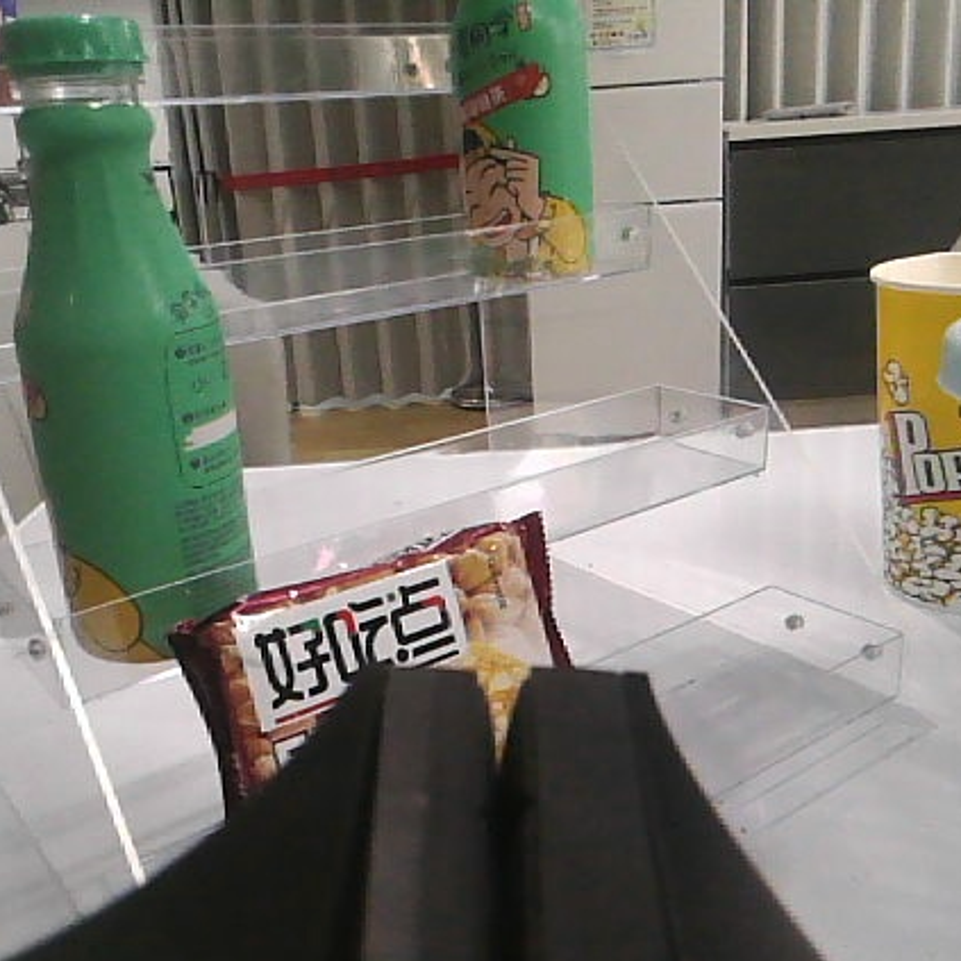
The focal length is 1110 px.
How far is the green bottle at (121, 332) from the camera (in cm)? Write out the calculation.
Actual size ≈ 6.2 cm
Edge pixels: (19, 352), (218, 315)
Apparent size = sqrt((218 - 19)^2 + (352 - 315)^2) = 202 px
Distance = focal length * actual size / apparent size = 1110 * 6.2 / 202 = 34.1 cm
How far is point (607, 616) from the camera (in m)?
0.625
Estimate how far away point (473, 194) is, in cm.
53.6
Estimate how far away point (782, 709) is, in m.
0.517
